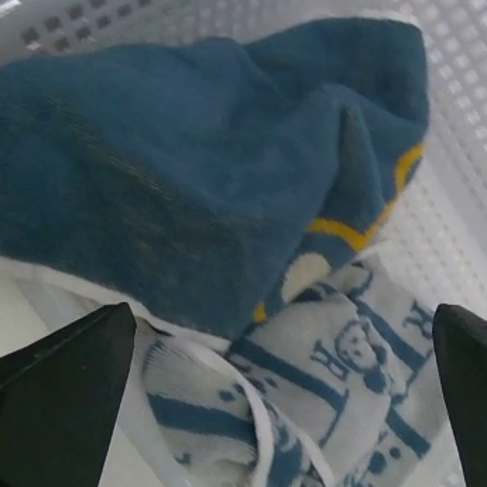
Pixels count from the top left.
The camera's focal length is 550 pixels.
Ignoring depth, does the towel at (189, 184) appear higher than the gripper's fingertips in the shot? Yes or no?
Yes
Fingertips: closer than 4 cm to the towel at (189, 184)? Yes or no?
No
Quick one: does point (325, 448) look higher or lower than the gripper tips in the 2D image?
Lower
